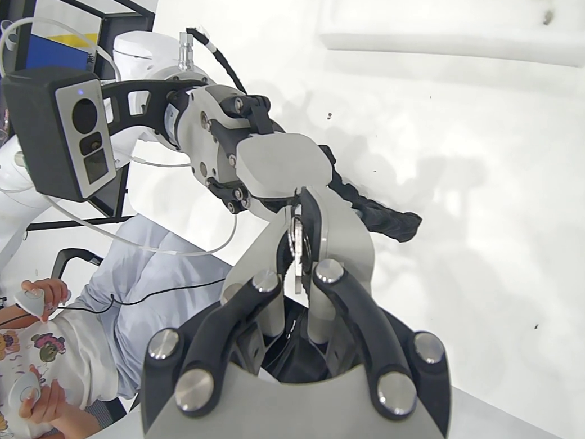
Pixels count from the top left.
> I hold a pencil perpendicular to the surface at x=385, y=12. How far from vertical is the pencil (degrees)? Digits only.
6
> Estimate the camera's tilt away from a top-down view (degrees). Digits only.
31
